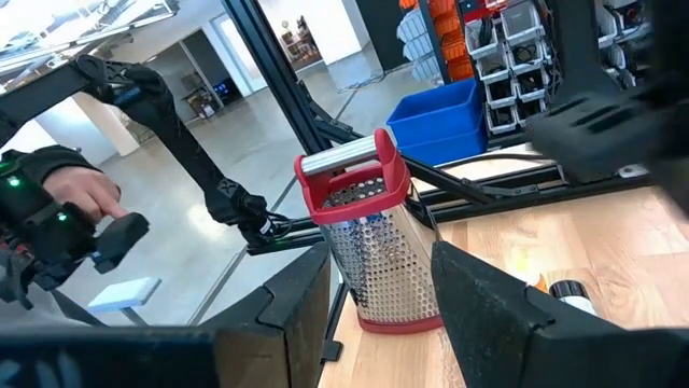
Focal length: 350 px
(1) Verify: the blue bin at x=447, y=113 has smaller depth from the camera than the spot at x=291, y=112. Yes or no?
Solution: No
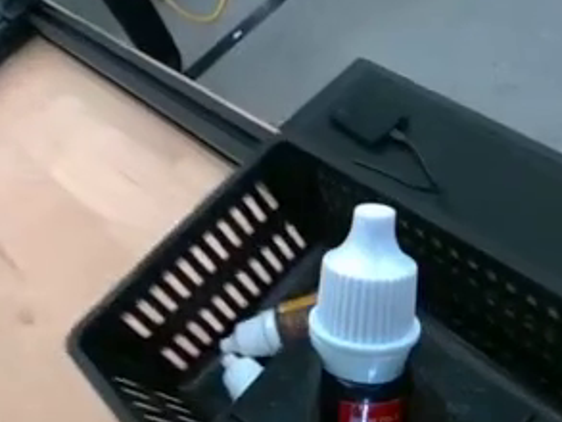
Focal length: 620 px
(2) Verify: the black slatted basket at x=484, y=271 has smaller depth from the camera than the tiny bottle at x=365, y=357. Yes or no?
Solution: No
